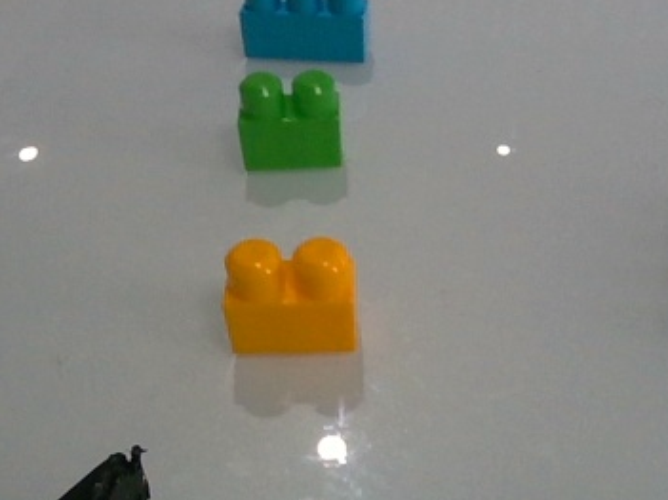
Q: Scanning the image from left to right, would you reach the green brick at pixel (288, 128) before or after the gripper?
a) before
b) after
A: a) before
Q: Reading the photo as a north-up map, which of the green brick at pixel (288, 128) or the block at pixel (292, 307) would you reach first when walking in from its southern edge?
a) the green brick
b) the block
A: b) the block
